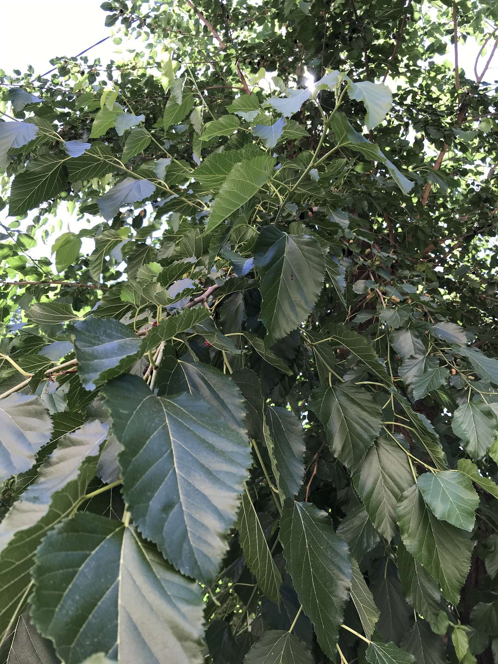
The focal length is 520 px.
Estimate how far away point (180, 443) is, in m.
0.325
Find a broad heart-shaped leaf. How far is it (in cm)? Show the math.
Location: (179, 471)
Edge pixels: (135, 376), (215, 575)
Span in pixels = √((215 - 135)² + (575 - 376)²) = 214 px
Real span ≈ 13.0 cm
Distance = focal length · real span / span in pixels = 520 · 13.0 / 214 = 31.6 cm
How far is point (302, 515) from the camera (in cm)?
46.2
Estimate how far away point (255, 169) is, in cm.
42.0
